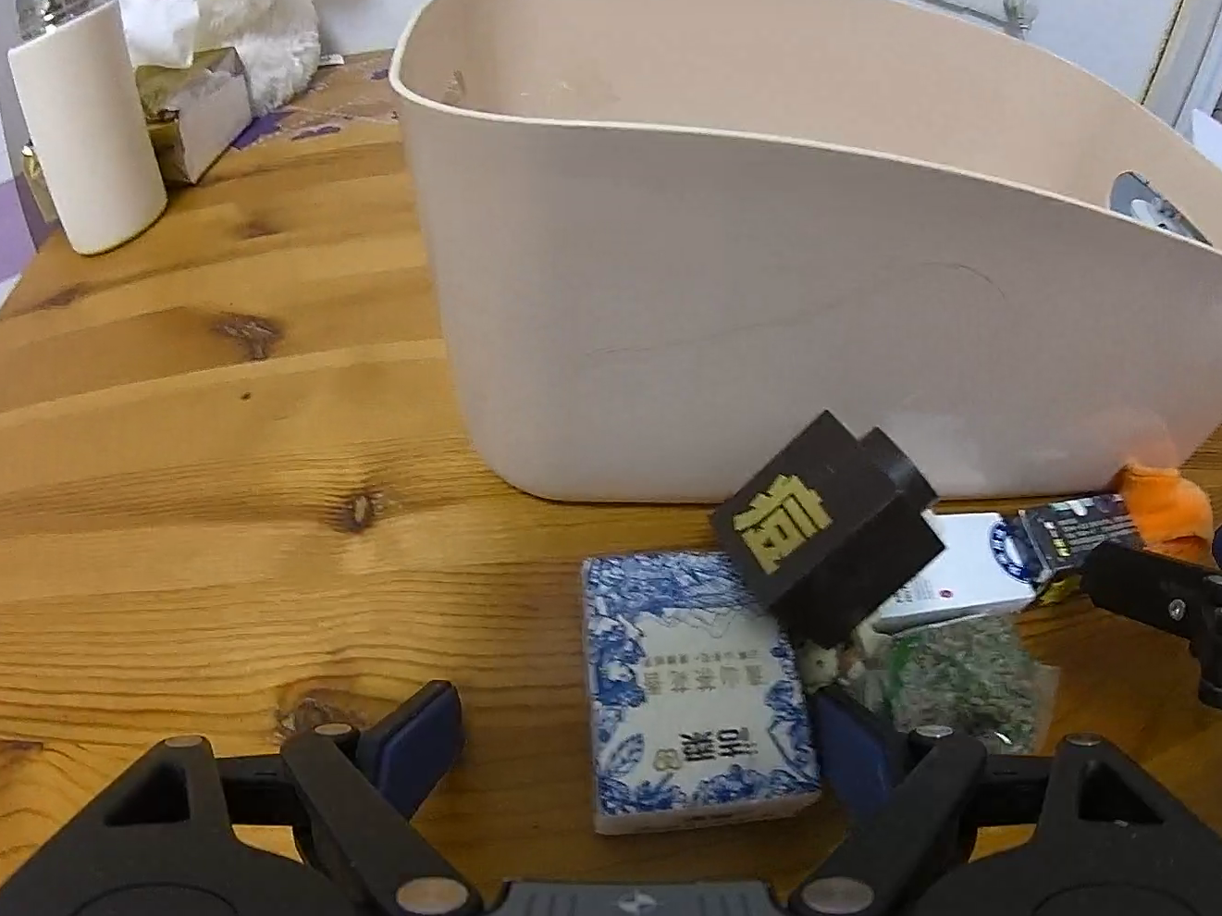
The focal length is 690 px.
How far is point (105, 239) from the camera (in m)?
0.262
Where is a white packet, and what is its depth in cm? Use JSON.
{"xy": [968, 573], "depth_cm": 18.0}
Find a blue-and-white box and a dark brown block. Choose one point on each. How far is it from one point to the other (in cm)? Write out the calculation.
Blue-and-white box: pixel (695, 693), depth: about 14.6 cm
Dark brown block: pixel (825, 539), depth: about 14.2 cm
Offset in the image plane: about 4.3 cm
Depth offset = 14.6 - 14.2 = 0.4 cm
Straight-line distance = sqrt(offset in the image plane^2 + depth offset^2) = sqrt(4.3^2 + 0.4^2) = 4.3 cm
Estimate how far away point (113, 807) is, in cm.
6.5
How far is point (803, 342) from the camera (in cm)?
13.7
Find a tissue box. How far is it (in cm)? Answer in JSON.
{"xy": [202, 111], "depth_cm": 29.4}
